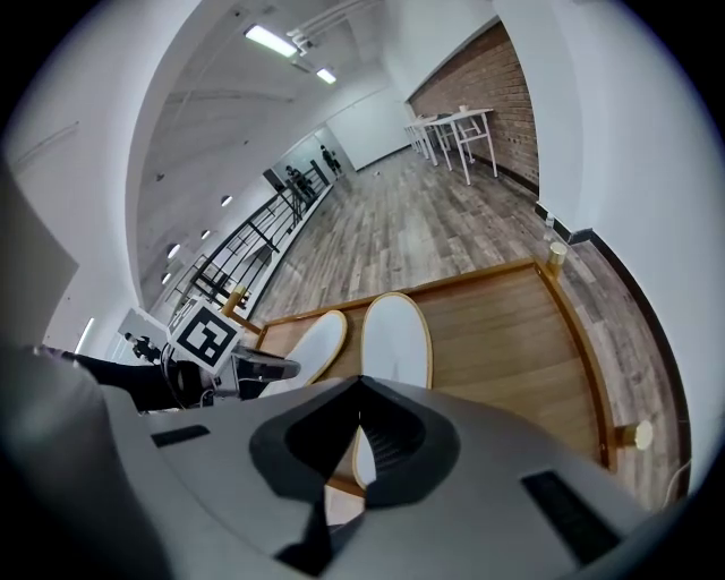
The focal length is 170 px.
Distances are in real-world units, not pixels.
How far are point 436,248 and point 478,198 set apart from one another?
0.81 meters

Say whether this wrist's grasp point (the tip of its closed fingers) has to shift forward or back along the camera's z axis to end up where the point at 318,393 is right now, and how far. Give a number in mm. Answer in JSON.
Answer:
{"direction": "back", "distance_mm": 24}

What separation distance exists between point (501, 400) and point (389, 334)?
16.3 cm

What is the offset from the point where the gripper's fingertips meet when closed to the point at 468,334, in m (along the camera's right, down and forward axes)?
(0.151, -0.002, 0.096)

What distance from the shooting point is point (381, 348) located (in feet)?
0.77

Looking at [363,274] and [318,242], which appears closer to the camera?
[363,274]

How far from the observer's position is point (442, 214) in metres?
1.49

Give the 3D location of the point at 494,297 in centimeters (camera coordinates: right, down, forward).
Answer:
(19.2, 0.2, 20.8)

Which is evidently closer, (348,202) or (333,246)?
(333,246)

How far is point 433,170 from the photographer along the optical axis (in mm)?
2308

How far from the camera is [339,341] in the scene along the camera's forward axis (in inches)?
11.24

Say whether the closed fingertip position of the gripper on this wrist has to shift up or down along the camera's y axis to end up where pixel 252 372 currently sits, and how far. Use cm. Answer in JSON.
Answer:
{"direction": "down", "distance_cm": 5.0}

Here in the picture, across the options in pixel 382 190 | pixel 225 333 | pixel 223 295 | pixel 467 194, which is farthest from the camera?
pixel 382 190

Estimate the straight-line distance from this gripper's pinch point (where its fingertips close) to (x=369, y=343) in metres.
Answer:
0.14

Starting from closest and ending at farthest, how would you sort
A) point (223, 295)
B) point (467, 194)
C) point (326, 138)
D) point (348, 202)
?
point (467, 194), point (223, 295), point (348, 202), point (326, 138)

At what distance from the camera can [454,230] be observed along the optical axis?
4.173 ft

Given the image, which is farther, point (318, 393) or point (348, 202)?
point (348, 202)

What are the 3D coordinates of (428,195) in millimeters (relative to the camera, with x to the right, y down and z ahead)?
(853, -1241, 1857)

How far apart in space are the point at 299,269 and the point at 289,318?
86.35 inches

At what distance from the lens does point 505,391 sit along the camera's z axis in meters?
0.14

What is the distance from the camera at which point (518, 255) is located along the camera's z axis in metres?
0.84

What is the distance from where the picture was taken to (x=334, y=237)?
248.6cm

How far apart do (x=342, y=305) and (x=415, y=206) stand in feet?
6.47

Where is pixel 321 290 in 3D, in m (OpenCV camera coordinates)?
(-0.400, -0.055, 1.760)

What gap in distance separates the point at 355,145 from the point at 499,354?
6619mm

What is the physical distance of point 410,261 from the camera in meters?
1.33

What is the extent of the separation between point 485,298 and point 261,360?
0.33 meters
